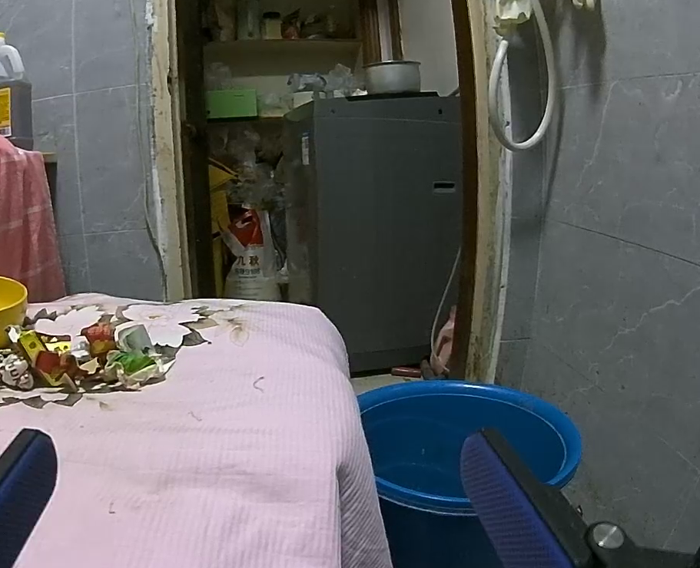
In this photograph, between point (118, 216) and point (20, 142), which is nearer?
point (20, 142)

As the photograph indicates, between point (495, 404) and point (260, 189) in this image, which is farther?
point (260, 189)

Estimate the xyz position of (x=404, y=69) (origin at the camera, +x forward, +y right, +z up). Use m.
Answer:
(1.409, 0.200, 0.685)

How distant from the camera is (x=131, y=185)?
847 mm

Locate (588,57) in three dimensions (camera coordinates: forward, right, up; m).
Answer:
(0.783, 0.500, 0.446)

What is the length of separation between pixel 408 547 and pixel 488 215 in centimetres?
82.8

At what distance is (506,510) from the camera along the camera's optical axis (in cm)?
8.7

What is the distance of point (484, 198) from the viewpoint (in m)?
1.050

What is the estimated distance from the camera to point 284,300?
6.309ft

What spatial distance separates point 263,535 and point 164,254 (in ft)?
2.498

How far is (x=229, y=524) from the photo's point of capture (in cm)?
24.4

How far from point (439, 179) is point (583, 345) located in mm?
684

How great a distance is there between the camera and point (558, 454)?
0.441 meters

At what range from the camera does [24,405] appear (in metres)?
0.307

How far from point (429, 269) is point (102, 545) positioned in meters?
1.305

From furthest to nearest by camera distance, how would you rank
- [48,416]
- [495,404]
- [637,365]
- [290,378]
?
1. [637,365]
2. [495,404]
3. [290,378]
4. [48,416]

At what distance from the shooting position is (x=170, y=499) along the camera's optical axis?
0.818ft

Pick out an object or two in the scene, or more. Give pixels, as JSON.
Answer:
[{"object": "blue bucket", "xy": [468, 427]}]
